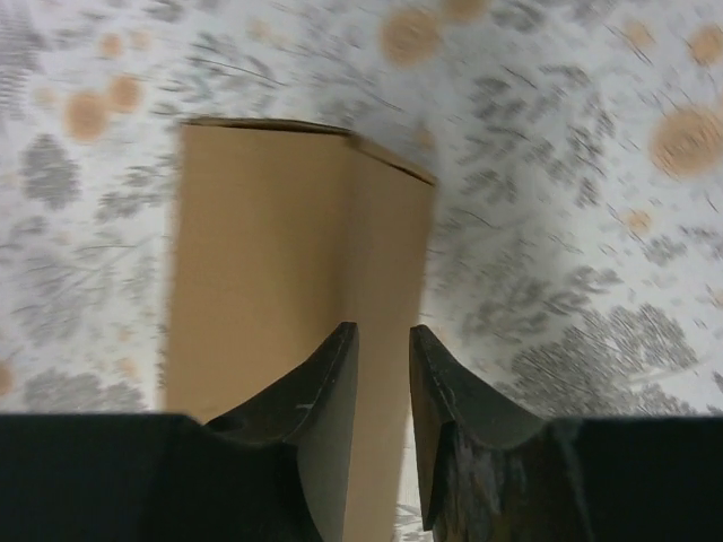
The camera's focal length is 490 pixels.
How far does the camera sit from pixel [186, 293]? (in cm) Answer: 16.9
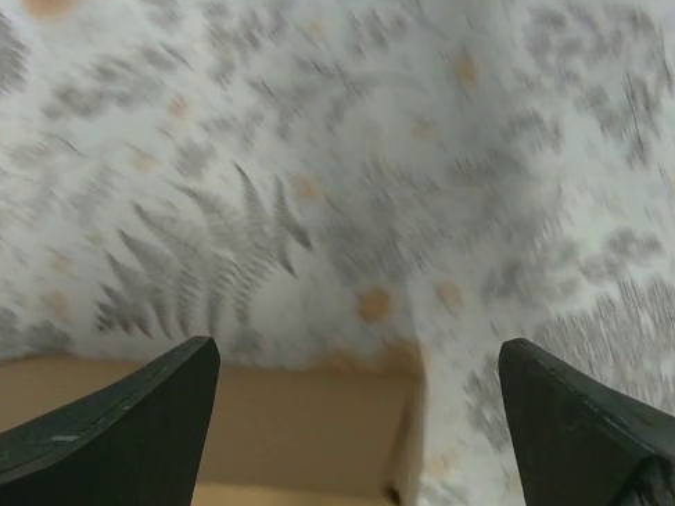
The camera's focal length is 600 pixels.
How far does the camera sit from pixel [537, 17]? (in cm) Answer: 34.2
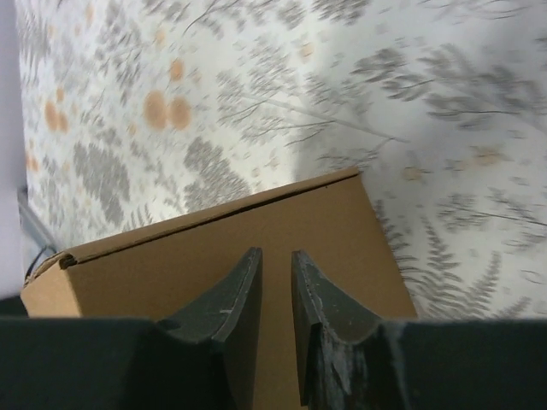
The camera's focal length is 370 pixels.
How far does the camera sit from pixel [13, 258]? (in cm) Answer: 80.4
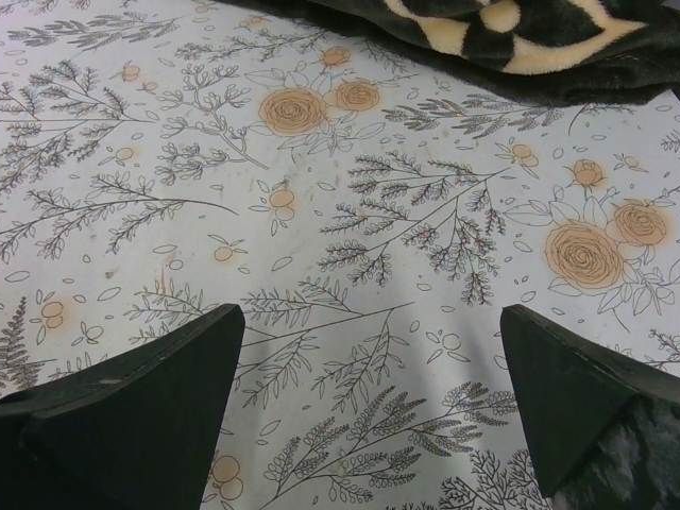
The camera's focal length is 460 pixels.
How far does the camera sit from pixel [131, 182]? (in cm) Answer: 25.2
